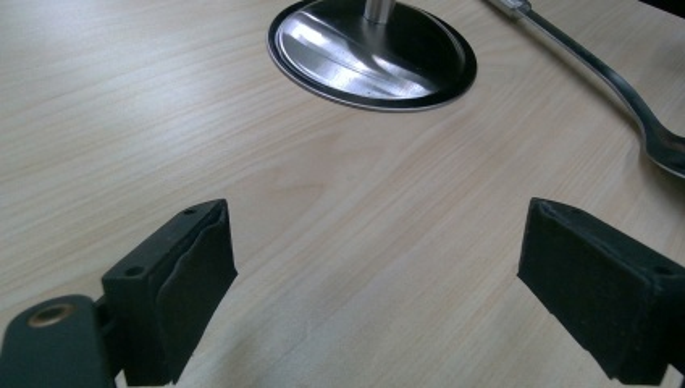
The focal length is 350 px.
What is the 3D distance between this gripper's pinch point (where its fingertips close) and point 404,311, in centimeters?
4.6

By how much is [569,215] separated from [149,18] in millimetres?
272

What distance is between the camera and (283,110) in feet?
0.645

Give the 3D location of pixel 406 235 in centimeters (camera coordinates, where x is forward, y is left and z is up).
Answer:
(15.7, -2.8, -1.8)

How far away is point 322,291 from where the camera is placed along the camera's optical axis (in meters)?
0.137

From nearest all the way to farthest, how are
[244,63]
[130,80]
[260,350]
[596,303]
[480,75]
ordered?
[596,303]
[260,350]
[130,80]
[244,63]
[480,75]

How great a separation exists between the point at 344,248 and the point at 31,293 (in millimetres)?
115

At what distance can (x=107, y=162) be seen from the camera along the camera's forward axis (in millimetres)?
162

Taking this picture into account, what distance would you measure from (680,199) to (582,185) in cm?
5.7

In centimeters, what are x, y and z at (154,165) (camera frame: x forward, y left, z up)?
(16.4, 8.8, 1.3)

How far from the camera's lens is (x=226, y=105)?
0.637 ft

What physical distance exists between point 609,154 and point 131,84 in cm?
28.1

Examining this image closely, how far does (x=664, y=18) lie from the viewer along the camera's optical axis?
346mm

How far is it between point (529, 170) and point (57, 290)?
0.221 m

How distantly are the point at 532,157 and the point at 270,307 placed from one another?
0.536 feet

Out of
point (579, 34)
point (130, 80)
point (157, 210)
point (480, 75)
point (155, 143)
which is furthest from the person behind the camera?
point (579, 34)

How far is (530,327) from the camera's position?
138 millimetres

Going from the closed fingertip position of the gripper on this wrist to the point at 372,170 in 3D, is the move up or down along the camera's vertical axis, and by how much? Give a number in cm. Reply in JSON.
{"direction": "up", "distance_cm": 1.9}

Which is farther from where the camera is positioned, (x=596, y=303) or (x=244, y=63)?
(x=244, y=63)

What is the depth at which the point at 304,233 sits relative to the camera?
152 millimetres

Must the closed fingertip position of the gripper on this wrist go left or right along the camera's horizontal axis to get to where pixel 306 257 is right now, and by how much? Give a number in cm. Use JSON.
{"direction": "left", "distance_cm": 2.5}

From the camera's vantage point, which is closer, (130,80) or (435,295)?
(435,295)

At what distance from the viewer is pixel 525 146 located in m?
0.204

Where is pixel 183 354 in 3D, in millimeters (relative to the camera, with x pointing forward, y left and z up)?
(71, 33, -33)

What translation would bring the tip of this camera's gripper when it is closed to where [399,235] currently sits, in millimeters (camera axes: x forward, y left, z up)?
(43, -16, -11)

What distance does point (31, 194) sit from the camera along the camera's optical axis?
147 millimetres

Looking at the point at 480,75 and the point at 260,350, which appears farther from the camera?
the point at 480,75
